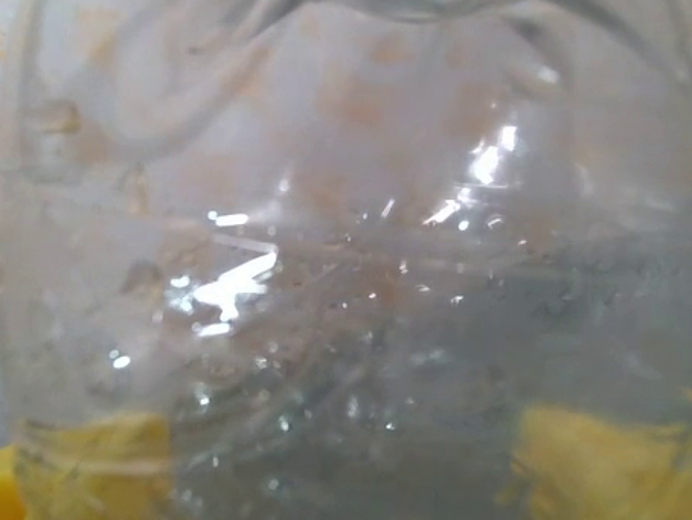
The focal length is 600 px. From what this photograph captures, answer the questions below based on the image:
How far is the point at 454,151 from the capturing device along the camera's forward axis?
22.9cm

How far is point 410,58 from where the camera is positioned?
0.746 feet

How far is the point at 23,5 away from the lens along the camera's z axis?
40.1cm

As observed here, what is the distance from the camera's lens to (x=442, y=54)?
22.7 cm

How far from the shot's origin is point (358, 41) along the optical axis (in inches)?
9.01

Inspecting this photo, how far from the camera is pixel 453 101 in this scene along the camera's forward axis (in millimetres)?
228

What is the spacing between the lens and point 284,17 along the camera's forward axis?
233mm

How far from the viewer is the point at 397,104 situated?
0.23 meters

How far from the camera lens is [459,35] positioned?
0.23 m
